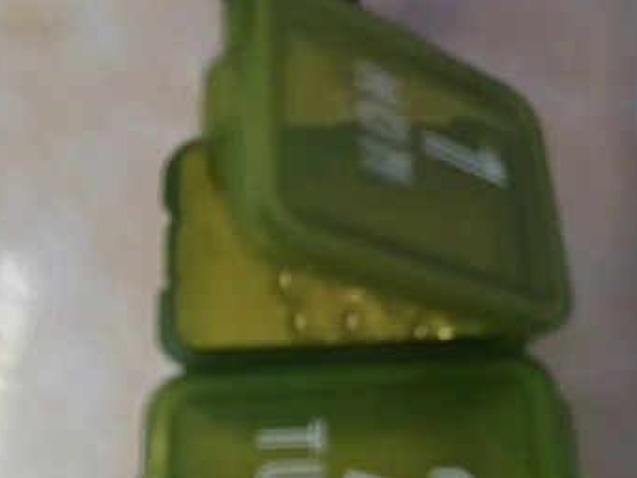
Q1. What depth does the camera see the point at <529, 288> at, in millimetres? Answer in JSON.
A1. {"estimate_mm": 85}

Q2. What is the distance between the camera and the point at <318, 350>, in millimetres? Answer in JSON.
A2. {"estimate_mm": 88}

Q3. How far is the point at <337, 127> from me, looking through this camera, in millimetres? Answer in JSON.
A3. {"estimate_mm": 81}

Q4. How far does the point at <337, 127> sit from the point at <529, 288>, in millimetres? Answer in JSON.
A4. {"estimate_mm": 23}

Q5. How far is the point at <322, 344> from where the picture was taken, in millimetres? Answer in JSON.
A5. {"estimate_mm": 88}

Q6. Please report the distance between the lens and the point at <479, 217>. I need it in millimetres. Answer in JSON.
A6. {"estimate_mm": 86}

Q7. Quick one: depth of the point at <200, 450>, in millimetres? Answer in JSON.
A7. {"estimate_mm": 83}

